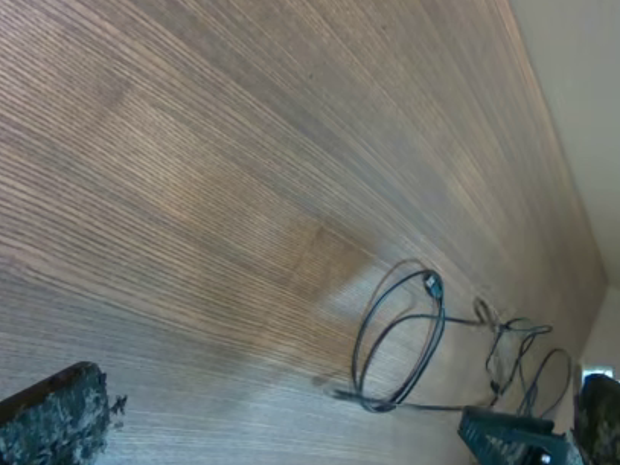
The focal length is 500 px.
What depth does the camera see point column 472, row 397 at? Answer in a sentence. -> From the viewpoint of this photo, point column 472, row 397 is 65.1 cm away.
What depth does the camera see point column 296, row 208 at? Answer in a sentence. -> From the viewpoint of this photo, point column 296, row 208 is 33.4 cm away.
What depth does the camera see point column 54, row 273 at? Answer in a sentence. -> From the viewpoint of this photo, point column 54, row 273 is 24.0 cm away.
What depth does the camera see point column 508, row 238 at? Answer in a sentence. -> From the viewpoint of this photo, point column 508, row 238 is 58.9 cm away.
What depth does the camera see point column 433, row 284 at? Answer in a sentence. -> From the viewpoint of this photo, point column 433, row 284 is 49.3 cm away.
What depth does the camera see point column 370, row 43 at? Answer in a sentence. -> From the viewpoint of this photo, point column 370, row 43 is 33.6 cm away.
